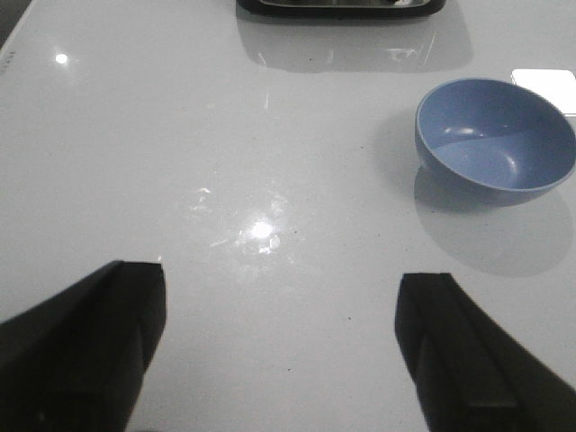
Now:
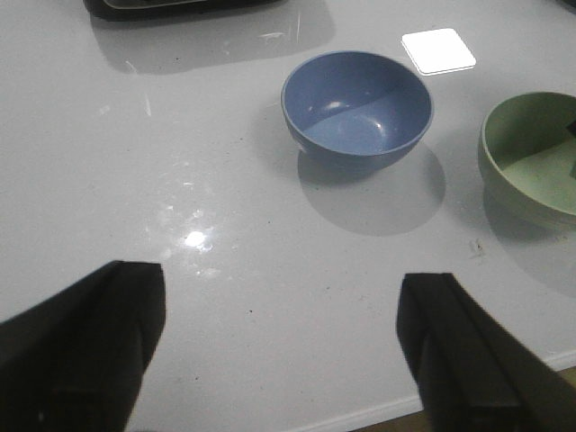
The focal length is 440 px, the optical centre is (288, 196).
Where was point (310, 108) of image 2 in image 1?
[443, 129]
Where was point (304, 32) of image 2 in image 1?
[440, 53]
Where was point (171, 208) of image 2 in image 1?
[285, 200]
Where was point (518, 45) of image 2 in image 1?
out of view
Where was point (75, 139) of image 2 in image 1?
[207, 118]
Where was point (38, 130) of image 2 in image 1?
[176, 103]
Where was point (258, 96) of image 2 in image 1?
[384, 109]
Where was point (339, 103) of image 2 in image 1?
[473, 131]
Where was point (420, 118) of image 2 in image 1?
[562, 162]
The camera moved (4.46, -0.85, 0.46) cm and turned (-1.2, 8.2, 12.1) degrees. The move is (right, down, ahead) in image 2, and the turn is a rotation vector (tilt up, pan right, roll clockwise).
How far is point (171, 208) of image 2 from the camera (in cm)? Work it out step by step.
Same point in image 1: (285, 200)
Lens distortion: small
Corrected for the turn = (285, 200) rotated by (1.2, -8.2, -12.1) degrees = (222, 198)
Disparity in x = 222 - 171 = 51 px
Pixels from centre = 222 - 288 = -66 px
Depth = (focal length * move right - pixels from centre * move ahead) / disparity = (440 * 4.46 - (-66) * 0.46) / 51 = (1962.4 - (-30.36)) / 51 = 1992.76 / 51 = 39.1 cm
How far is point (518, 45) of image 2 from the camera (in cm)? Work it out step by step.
Same point in image 1: out of view, so can't triangulate
Depth by eye ≈ 52.9 cm
